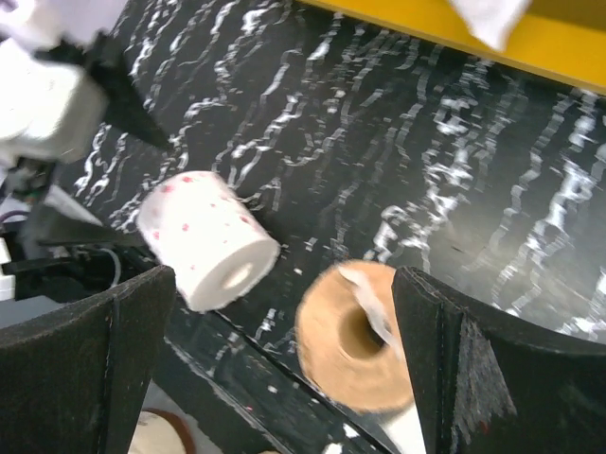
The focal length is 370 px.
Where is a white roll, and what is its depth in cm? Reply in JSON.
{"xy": [194, 222], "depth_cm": 36.8}
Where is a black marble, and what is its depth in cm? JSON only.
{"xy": [371, 142], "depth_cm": 42.0}
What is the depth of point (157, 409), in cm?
45.9
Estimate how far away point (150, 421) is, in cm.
41.7
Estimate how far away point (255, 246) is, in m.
0.37
